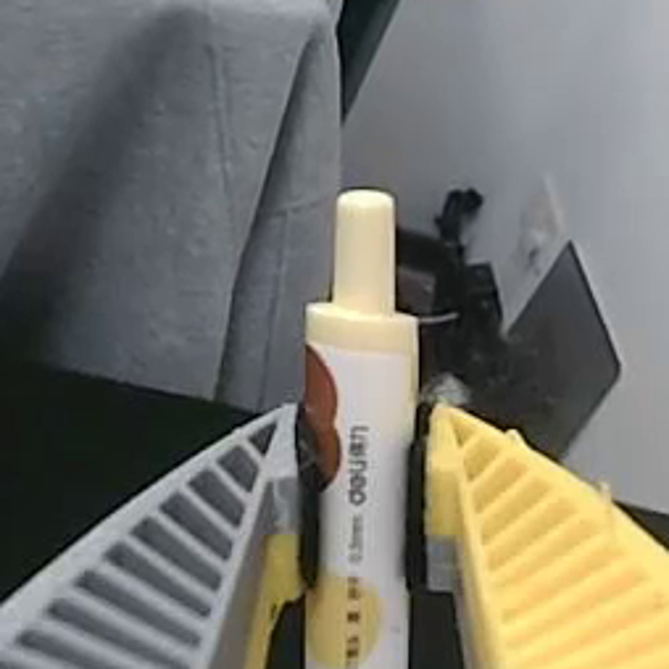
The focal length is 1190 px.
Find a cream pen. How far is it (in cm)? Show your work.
Location: (362, 501)
Endpoints: (321, 531), (408, 532)
Size in the image = √((408 − 321)² + (532 − 531)²) = 87 px
Real size ≈ 1.0 cm
Distance = focal length × real size / size in the image = 1190 × 1.0 / 87 = 13.7 cm
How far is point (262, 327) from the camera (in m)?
0.69
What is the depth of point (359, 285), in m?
0.14
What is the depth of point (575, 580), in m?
0.10
